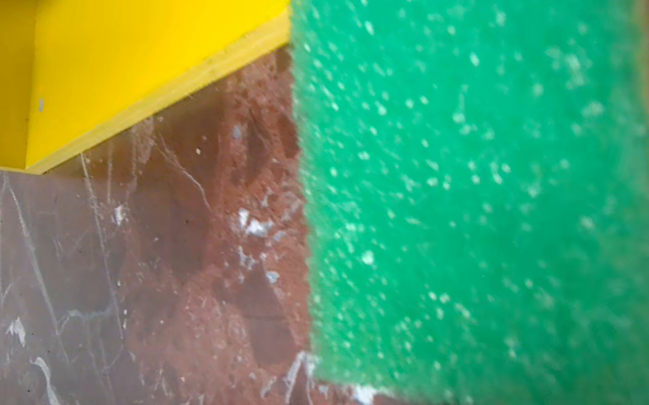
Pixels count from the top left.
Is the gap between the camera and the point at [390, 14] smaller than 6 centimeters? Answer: no
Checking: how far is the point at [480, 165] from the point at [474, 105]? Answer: Close to 9 millimeters.
